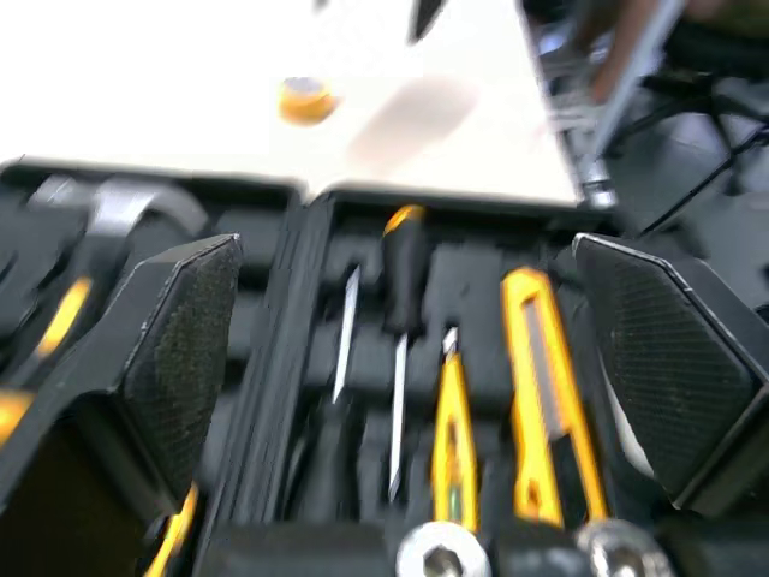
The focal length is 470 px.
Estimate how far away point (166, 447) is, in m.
0.064
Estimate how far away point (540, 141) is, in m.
0.351
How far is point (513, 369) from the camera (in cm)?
20.7
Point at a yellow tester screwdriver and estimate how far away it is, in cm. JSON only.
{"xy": [454, 465], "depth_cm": 18.0}
